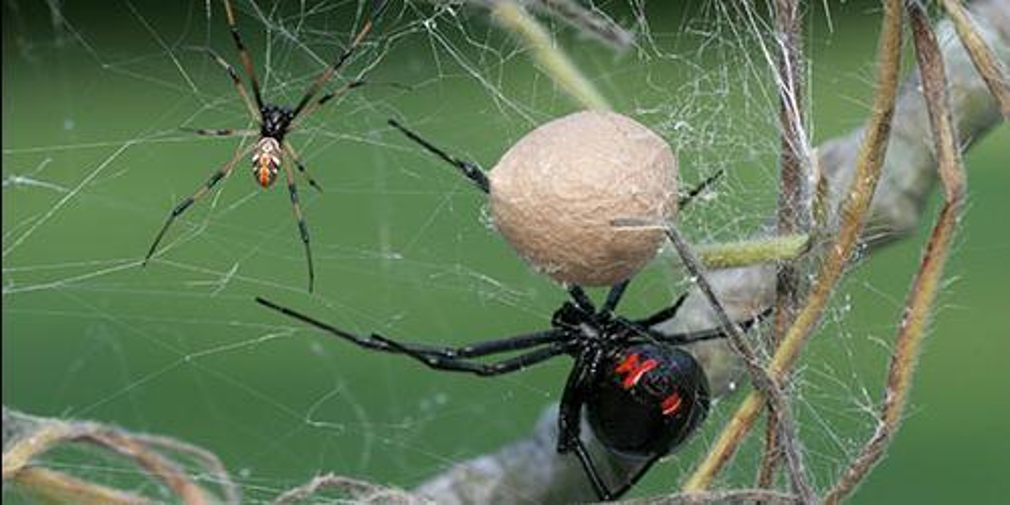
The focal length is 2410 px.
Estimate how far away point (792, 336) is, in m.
0.161
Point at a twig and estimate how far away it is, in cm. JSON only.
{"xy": [754, 251], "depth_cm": 16.3}
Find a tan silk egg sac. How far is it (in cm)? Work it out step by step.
Position in the image: (584, 196)
Endpoints: (497, 227), (675, 164)
Size in the image = √((675 − 497)² + (227 − 164)²) = 189 px
True size ≈ 1.3 cm
Depth = focal length × true size / size in the image = 2410 × 1.3 / 189 = 16.6 cm
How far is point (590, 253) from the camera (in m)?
0.164
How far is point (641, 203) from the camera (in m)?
0.164
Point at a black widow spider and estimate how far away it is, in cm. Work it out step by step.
Position in the image: (600, 372)
Endpoints: (257, 299), (705, 413)
Size in the image = √((705 − 257)² + (413 − 299)²) = 462 px
True size ≈ 3.7 cm
Depth = focal length × true size / size in the image = 2410 × 3.7 / 462 = 19.3 cm
